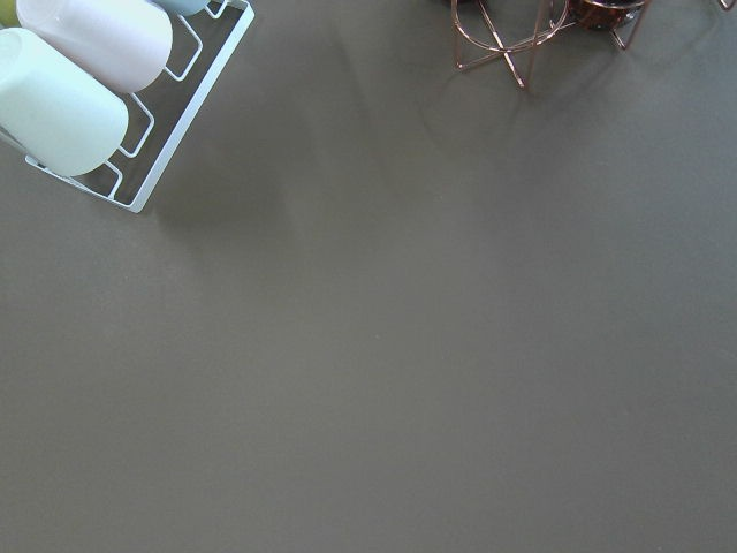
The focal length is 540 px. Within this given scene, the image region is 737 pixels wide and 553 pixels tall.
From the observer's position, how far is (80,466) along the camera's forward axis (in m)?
0.43

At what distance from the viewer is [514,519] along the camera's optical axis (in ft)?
1.20

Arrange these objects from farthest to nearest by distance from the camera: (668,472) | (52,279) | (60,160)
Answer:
1. (52,279)
2. (60,160)
3. (668,472)

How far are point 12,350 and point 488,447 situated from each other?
1.345 ft

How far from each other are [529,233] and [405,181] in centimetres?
10.8

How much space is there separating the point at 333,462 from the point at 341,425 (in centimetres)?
2.7

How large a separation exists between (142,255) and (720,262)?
459 mm

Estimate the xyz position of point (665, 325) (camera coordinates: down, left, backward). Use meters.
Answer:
(0.033, -0.210, -0.380)

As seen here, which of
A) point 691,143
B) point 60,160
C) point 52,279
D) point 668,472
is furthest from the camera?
point 52,279

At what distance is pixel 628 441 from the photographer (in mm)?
365

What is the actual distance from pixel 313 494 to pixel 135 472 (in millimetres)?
146

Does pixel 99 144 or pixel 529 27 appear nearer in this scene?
pixel 99 144

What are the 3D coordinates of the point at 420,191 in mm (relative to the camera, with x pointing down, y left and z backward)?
(-72, -42, -439)

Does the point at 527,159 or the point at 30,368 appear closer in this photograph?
the point at 527,159

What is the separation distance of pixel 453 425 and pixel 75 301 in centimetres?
33.9

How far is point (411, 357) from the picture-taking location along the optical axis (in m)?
0.41

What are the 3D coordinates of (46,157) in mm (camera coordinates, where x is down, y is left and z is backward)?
(-87, 230, -381)

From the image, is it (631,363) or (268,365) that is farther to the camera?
(268,365)

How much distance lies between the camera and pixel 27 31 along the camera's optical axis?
1.118ft

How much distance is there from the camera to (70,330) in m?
0.46

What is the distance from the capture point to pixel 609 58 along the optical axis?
44.0 centimetres

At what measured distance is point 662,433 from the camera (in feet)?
1.19

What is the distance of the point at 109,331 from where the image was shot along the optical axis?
1.491 ft
